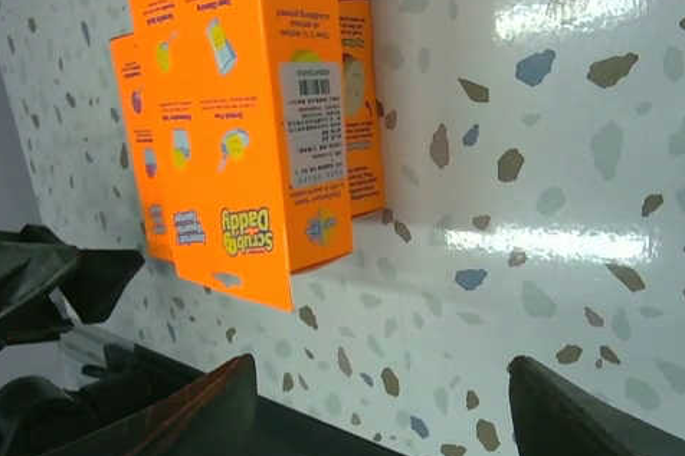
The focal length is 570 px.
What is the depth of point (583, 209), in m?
0.237
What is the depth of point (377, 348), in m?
0.348
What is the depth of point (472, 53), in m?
0.250
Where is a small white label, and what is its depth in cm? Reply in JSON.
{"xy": [310, 84], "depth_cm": 23.1}
